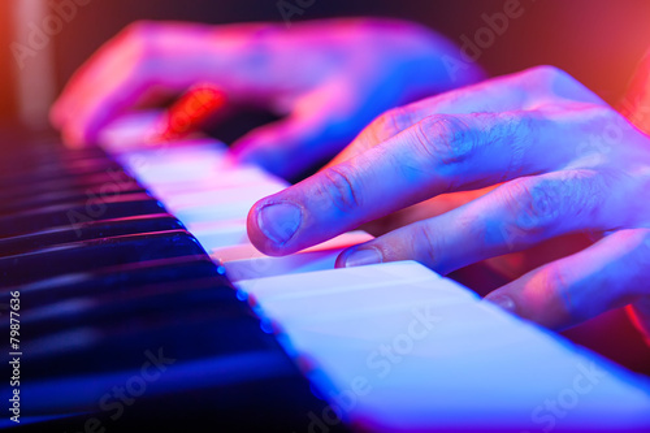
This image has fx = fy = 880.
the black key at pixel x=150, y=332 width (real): 0.5 inches
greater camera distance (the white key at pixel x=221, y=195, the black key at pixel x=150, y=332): The white key
